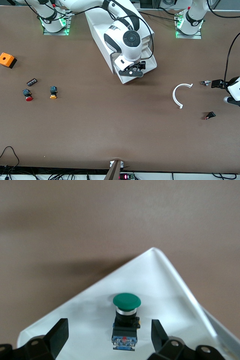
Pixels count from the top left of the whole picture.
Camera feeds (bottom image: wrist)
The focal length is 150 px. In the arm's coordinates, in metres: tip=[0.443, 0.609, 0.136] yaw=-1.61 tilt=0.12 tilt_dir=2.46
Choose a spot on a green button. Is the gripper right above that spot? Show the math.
Green button: at (126, 320)
Spot straight below the gripper: (115, 305)
Gap right in the picture: about 0.016 m
Gap up in the picture: about -0.021 m
Picture right, in the arm's axes = (cos(yaw), sin(yaw)) = (cos(-1.61), sin(-1.61)) = (-0.039, -0.999)
Picture up, in the arm's axes = (-sin(yaw), cos(yaw)) = (0.999, -0.039)
Move = gap right * picture right + gap up * picture up = 0.016 * (-0.039, -0.999) + (-0.021) * (0.999, -0.039) = (-0.022, -0.015) m
New position = tip + move = (0.443, 0.609) + (-0.022, -0.015) = (0.421, 0.594) m
Length of the move = sqrt((-0.022)^2 + (-0.015)^2) = 0.027 m
Lined up (within 0.02 m)? 0.027 >= 0.02, so no
